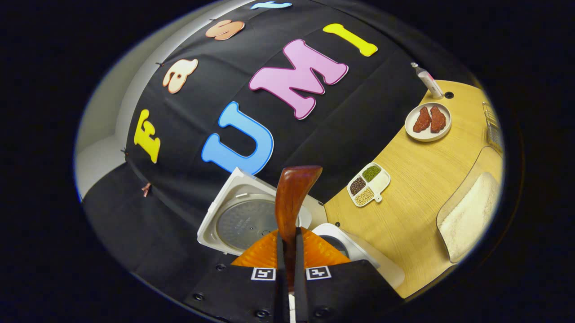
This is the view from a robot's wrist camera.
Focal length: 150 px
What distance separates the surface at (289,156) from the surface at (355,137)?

About 31 centimeters

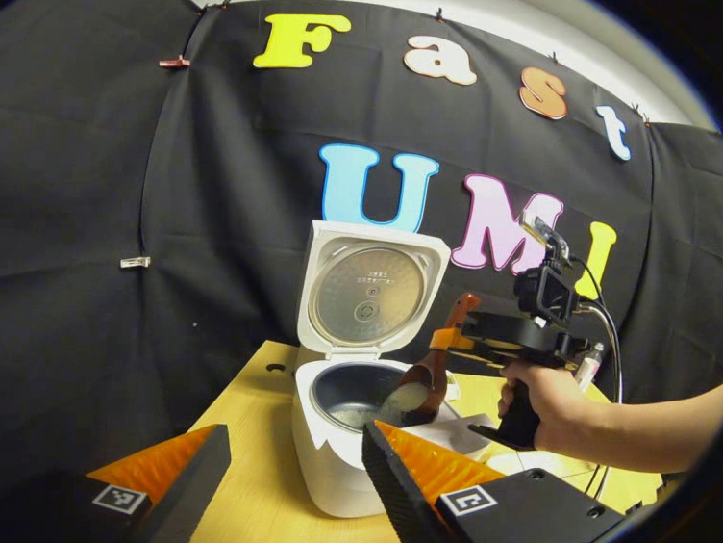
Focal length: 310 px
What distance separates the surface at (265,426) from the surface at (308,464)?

About 19 centimeters

